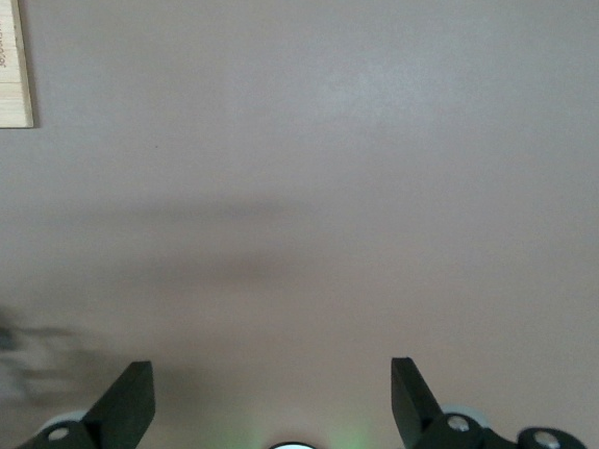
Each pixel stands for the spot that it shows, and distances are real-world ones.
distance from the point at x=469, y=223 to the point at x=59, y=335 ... 70 cm
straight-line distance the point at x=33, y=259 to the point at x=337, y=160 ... 51 cm
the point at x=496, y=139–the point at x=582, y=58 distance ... 16 cm
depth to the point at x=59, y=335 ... 68 cm
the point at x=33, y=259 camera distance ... 65 cm
